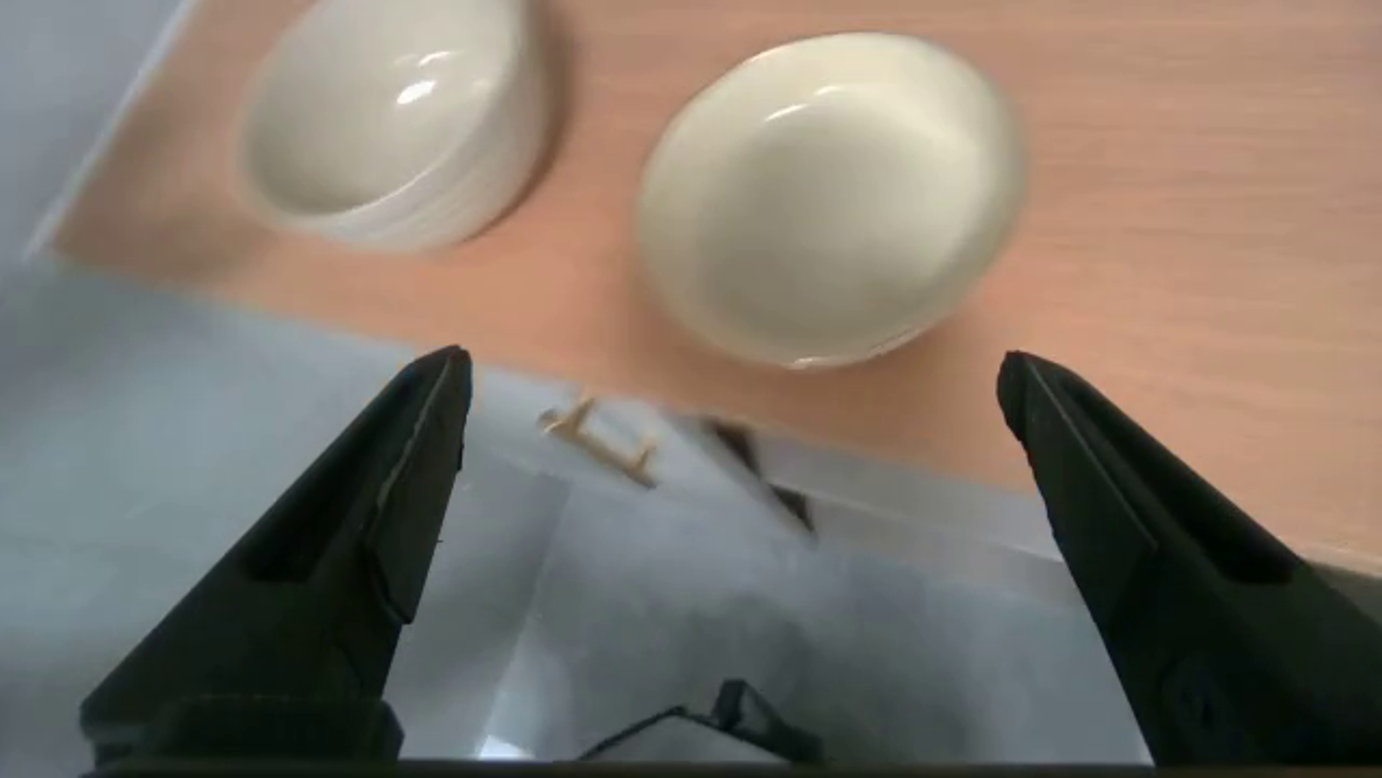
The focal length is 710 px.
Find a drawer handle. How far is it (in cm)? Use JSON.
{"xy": [635, 461], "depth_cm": 48.0}
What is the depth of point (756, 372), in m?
0.268
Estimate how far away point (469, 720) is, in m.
1.044
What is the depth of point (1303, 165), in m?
0.243
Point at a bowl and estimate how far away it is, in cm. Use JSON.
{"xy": [836, 169], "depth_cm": 29.4}
